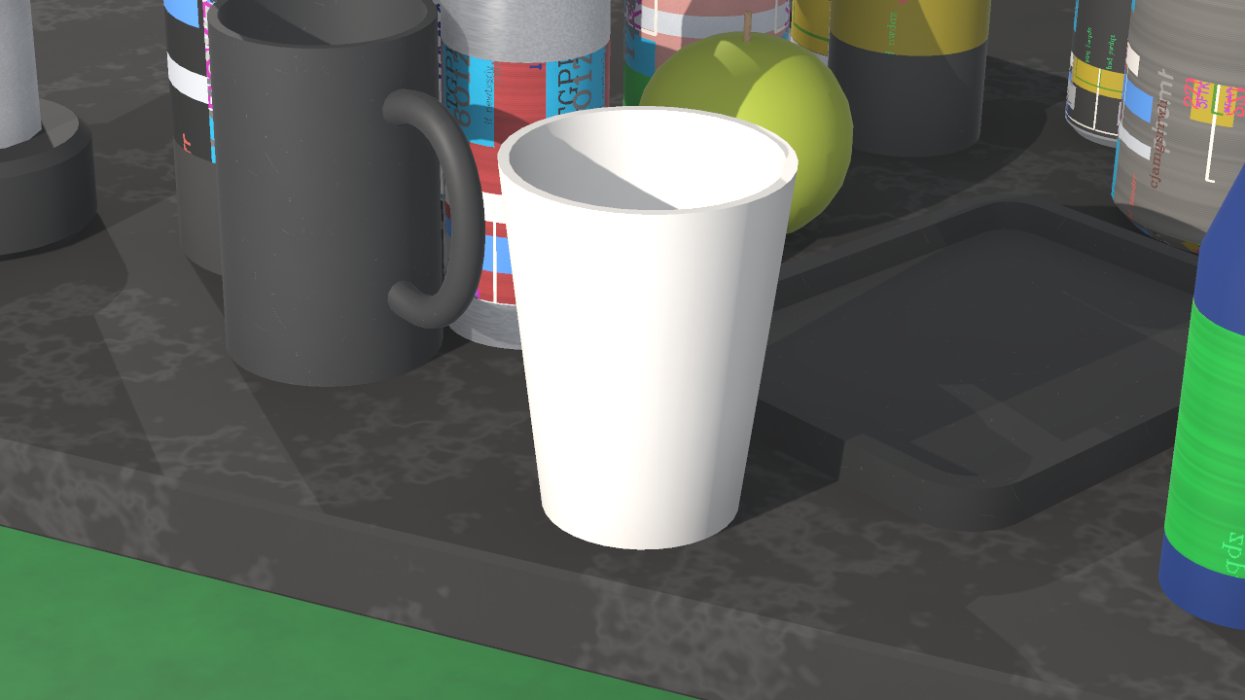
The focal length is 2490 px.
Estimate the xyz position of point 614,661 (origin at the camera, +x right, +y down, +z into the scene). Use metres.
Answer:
(-0.002, 0.083, 0.664)

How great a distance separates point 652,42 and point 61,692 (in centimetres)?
107.2

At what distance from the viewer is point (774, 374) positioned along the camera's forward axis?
29.99 inches

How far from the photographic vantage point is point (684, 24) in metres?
0.880

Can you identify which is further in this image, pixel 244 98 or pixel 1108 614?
pixel 244 98

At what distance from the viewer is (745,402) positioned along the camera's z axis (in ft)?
2.176

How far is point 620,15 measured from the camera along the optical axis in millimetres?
1089

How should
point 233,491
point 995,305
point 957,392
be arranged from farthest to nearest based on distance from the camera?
point 995,305
point 957,392
point 233,491

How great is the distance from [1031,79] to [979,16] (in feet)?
0.332

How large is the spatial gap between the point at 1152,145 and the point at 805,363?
0.168 meters

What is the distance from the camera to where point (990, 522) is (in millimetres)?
682

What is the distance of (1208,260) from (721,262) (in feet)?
0.394

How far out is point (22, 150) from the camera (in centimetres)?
83.4

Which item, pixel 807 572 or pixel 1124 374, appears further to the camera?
pixel 1124 374

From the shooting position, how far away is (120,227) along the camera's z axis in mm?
866

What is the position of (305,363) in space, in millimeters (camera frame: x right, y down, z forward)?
(-96, 4, 753)

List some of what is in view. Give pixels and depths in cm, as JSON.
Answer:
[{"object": "cup", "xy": [644, 311], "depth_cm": 63.1}]

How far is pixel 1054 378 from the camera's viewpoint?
762 mm
